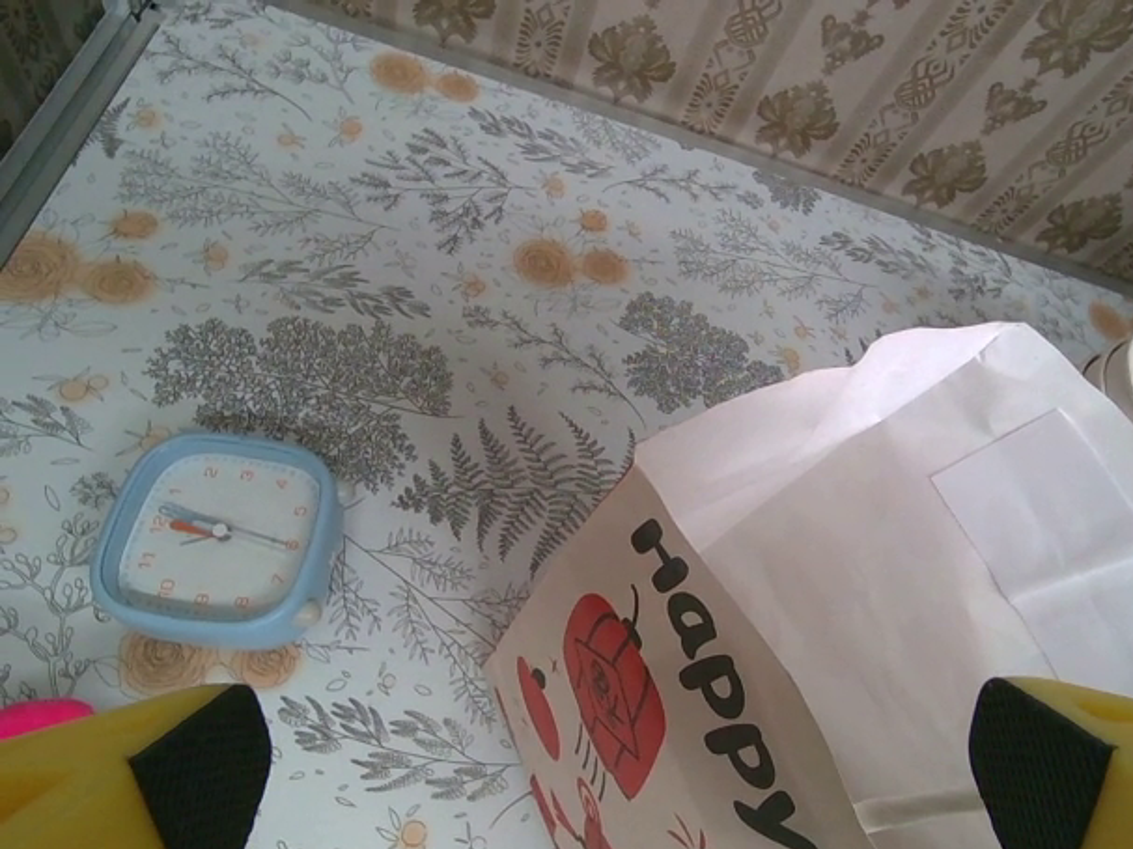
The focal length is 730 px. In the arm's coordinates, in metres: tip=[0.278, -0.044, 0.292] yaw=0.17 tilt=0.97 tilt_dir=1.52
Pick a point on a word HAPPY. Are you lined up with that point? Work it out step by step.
Word HAPPY: pixel (728, 700)
Going straight down, the gripper lands at: (430, 795)
Gap right in the image ≈ 0.034 m
Gap up in the image ≈ 0.008 m
Image right, in the arm's axes = (cos(yaw), sin(yaw)) = (cos(0.17), sin(0.17)) = (0.986, 0.169)
Image up, in the arm's axes = (-sin(yaw), cos(yaw)) = (-0.169, 0.986)
Move = gap right · image right + gap up · image up = 0.034 · (0.986, 0.169) + 0.008 · (-0.169, 0.986) = (0.032, 0.014) m
New position = tip + move = (0.278, -0.044) + (0.032, 0.014) = (0.310, -0.030) m
Distance to move = √(0.032² + 0.014²) = 0.035 m
Lined up (within 0.02 m)? 0.035 ≥ 0.02, so no
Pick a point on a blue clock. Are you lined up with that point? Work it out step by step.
Blue clock: pixel (215, 555)
Going straight down, the gripper lands at: (430, 795)
Gap right in the image ≈ -0.105 m
Gap up in the image ≈ 0.094 m
Image right, in the arm's axes = (cos(yaw), sin(yaw)) = (cos(0.17), sin(0.17)) = (0.986, 0.169)
Image up, in the arm's axes = (-sin(yaw), cos(yaw)) = (-0.169, 0.986)
Move = gap right · image right + gap up · image up = -0.105 · (0.986, 0.169) + 0.094 · (-0.169, 0.986) = (-0.119, 0.075) m
New position = tip + move = (0.278, -0.044) + (-0.119, 0.075) = (0.159, 0.031) m
Distance to move = √((-0.119)² + 0.075²) = 0.141 m
Lined up (within 0.02 m)? 0.141 ≥ 0.02, so no
